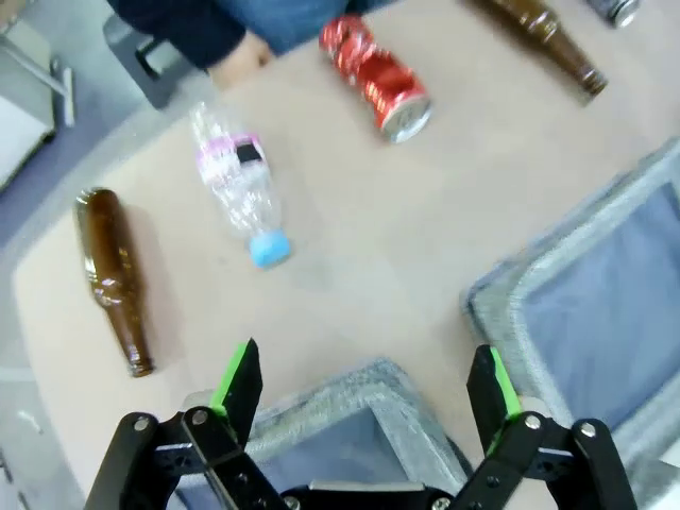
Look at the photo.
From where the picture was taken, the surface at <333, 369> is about 31.6cm away.
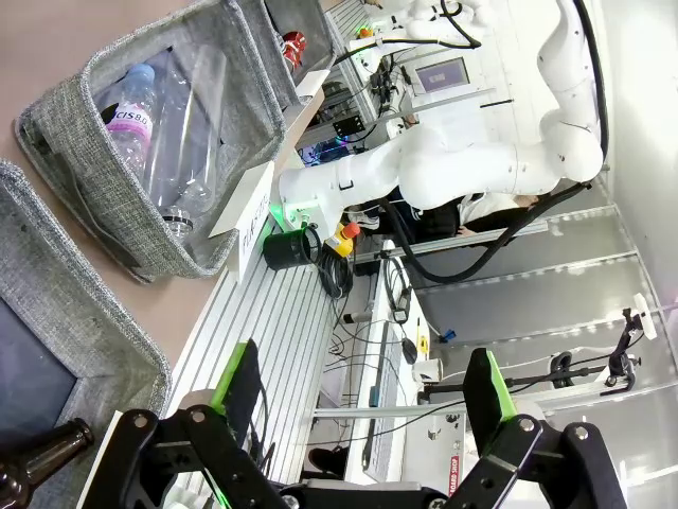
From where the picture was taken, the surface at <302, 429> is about 82.6cm away.
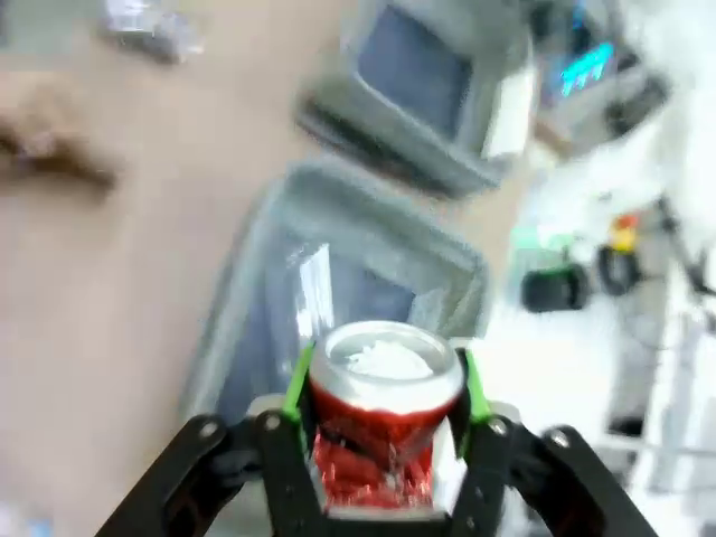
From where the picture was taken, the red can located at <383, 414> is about 10.7cm away.
